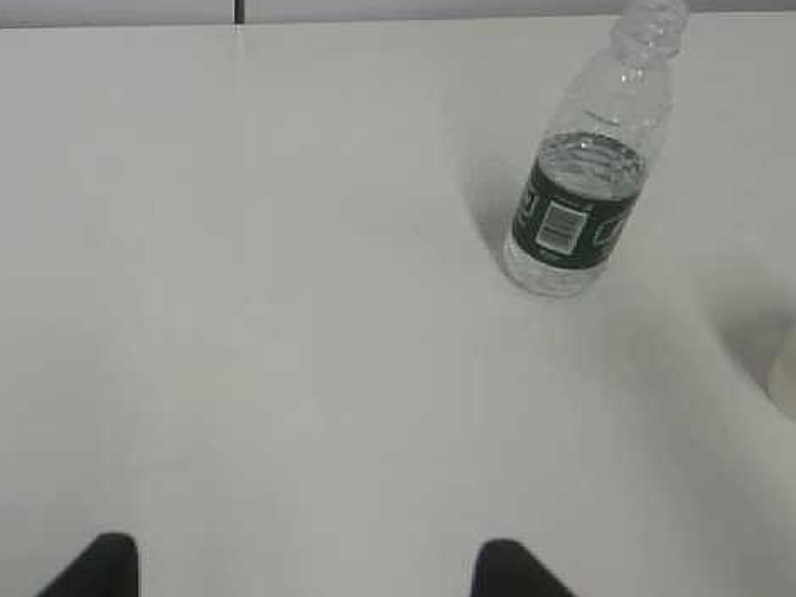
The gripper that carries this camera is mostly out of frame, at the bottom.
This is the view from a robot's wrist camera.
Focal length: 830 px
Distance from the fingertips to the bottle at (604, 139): 36.6 cm.
